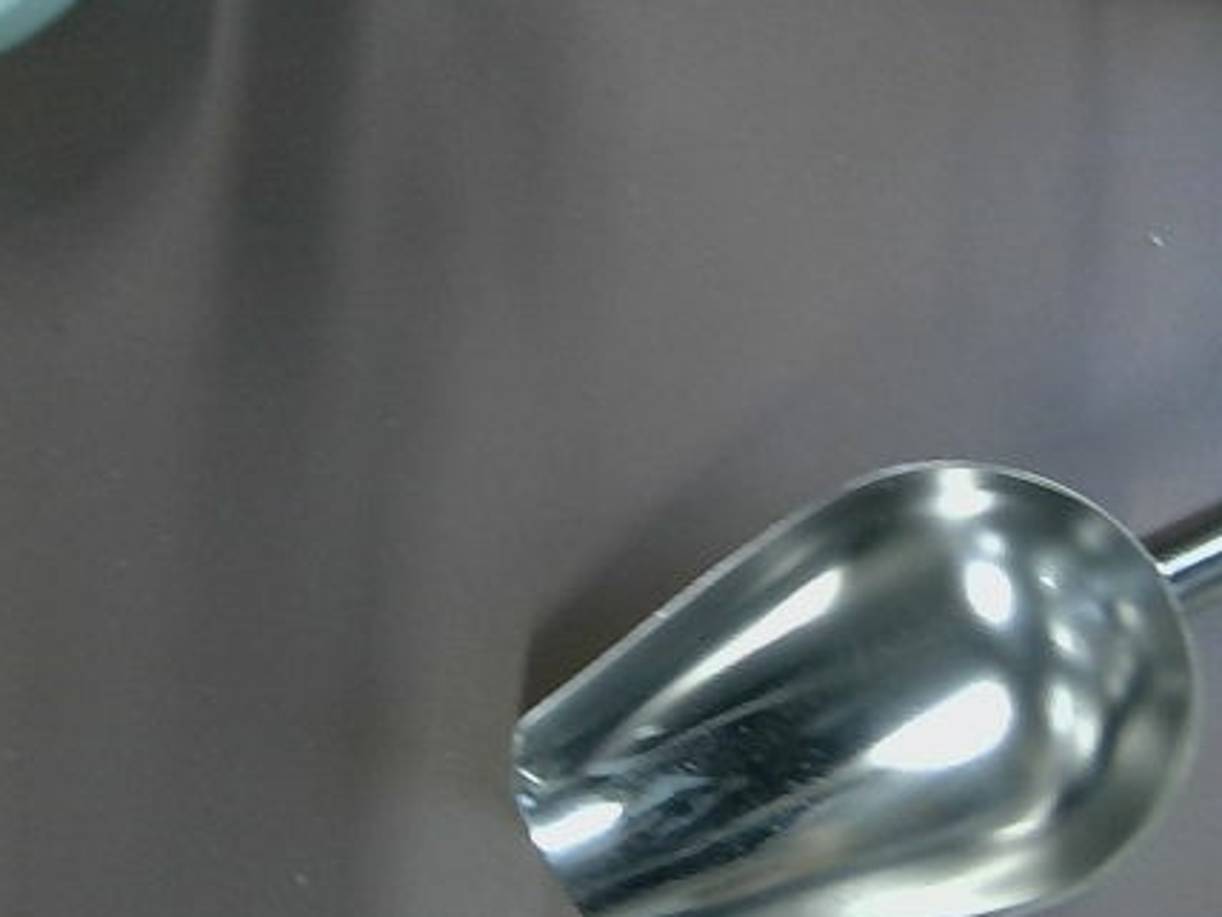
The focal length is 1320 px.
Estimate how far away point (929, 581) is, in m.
0.28
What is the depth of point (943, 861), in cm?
28.5
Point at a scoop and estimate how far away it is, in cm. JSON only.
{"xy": [875, 732], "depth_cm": 28.7}
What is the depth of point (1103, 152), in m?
0.31
